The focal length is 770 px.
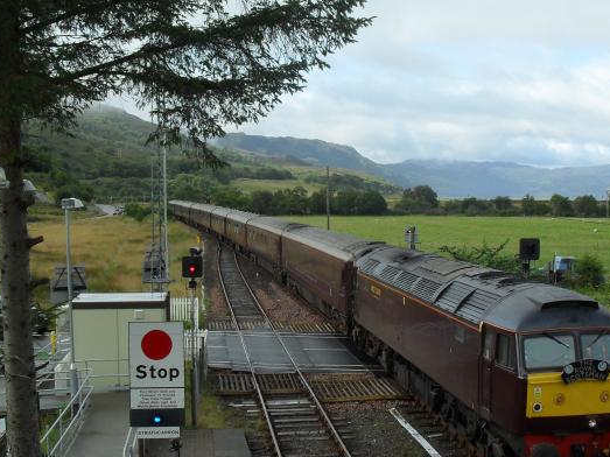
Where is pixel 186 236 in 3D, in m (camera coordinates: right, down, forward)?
(-10.72, 0.72, 71.20)

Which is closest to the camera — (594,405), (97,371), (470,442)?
(594,405)

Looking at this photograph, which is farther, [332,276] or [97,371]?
[332,276]

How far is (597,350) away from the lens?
11493 mm

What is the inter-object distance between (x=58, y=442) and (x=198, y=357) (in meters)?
6.88

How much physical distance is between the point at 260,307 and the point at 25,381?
22.7 m

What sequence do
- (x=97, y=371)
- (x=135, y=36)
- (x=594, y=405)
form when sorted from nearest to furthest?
1. (x=135, y=36)
2. (x=594, y=405)
3. (x=97, y=371)

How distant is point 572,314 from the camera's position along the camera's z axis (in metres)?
11.7

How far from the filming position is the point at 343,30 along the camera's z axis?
970 cm

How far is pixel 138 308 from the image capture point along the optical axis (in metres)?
18.2

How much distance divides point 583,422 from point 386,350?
909cm

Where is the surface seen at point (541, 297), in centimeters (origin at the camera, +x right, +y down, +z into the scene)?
(370, 108, 1183)

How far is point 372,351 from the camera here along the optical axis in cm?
2193

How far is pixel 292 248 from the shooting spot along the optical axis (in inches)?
1344

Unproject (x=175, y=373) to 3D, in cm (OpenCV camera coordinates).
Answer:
(-191, 216, 1159)

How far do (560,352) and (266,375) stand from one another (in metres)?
10.4

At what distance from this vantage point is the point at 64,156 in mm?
41409

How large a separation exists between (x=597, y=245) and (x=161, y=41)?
172ft

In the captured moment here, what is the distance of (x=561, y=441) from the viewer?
11357mm

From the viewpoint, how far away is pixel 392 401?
1785cm

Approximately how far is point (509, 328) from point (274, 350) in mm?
12878

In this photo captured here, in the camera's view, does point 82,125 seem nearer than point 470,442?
Yes
